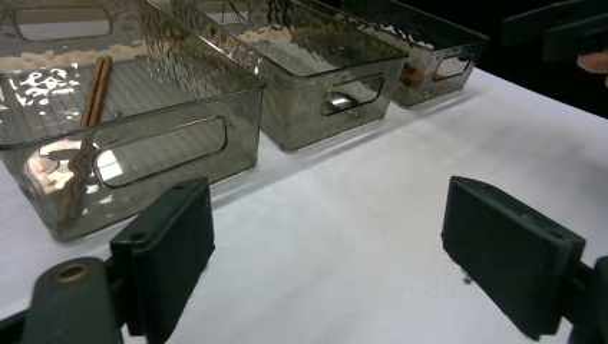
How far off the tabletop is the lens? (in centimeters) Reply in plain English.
The lens's height over the tabletop is 17.9 centimeters.
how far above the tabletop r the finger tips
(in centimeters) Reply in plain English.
To bring its tips level with the tabletop, the hand must descend 10.2 centimeters.
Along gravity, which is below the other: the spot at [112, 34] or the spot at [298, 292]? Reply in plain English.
Of the spot at [112, 34] and the spot at [298, 292], the spot at [298, 292] is lower.
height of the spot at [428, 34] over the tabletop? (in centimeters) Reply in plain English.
Relative to the tabletop, the height of the spot at [428, 34] is 5.3 centimeters.
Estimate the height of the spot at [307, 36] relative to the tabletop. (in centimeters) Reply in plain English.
The spot at [307, 36] is 3.9 centimeters above the tabletop.
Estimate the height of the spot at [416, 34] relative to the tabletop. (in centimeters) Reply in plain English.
The spot at [416, 34] is 4.6 centimeters above the tabletop.
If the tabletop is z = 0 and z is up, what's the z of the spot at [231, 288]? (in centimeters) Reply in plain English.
Measured up from the tabletop, the spot at [231, 288] is at 0.0 centimeters.
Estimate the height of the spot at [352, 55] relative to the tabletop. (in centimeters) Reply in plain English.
The spot at [352, 55] is 4.7 centimeters above the tabletop.
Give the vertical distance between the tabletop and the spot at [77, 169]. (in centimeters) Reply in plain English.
The spot at [77, 169] is 5.3 centimeters above the tabletop.
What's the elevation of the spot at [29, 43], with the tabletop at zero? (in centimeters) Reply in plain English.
The spot at [29, 43] is 2.7 centimeters above the tabletop.
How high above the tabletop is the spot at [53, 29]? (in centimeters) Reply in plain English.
Relative to the tabletop, the height of the spot at [53, 29] is 3.9 centimeters.
